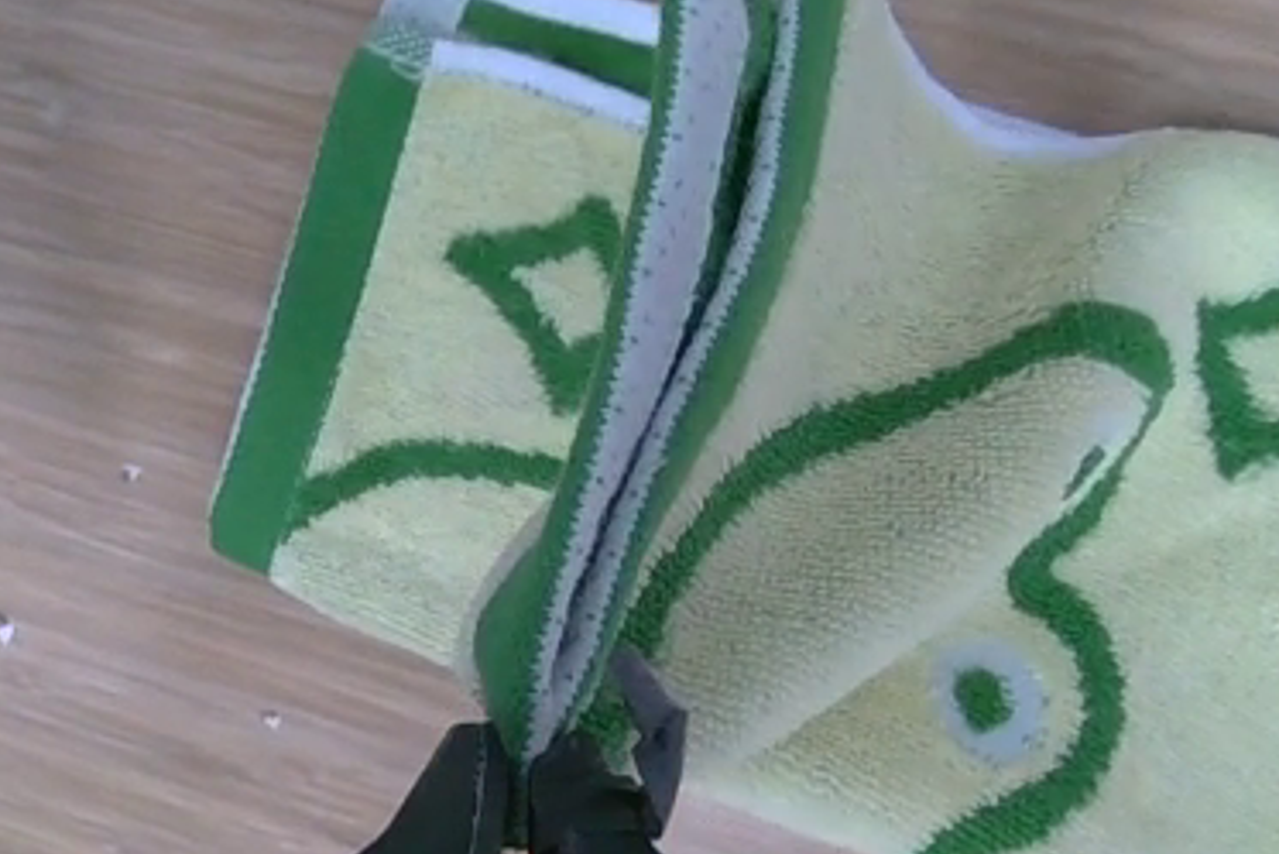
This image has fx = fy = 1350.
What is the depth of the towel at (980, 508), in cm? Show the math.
Physical size ≈ 13.2 cm
Edges: (851, 845), (1123, 138)
Size in the image = √((1123 - 851)² + (845 - 138)²) = 758 px
Depth = focal length · physical size / size in the image = 1350 · 13.2 / 758 = 23.5 cm
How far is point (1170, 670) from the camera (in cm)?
23.5
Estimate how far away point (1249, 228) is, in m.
0.211
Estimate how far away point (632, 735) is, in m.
0.154
